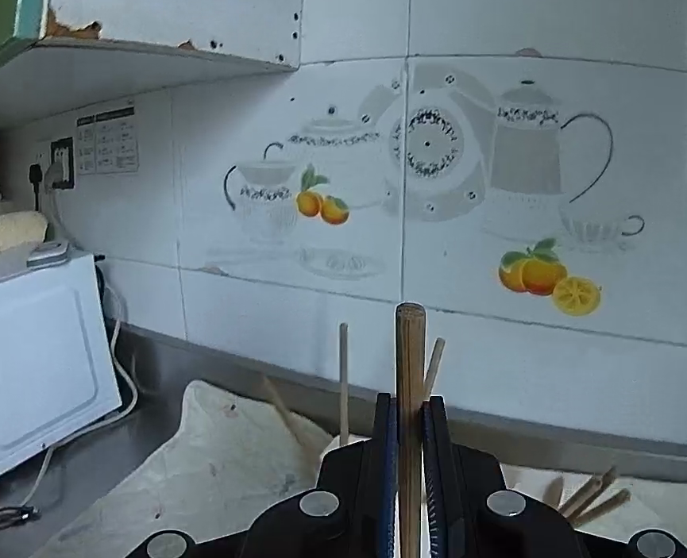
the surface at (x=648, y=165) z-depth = 35.4 cm
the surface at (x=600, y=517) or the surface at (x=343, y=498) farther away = the surface at (x=600, y=517)
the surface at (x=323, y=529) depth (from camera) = 7.2 cm
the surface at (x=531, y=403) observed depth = 46.1 cm
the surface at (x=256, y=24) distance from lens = 41.9 cm
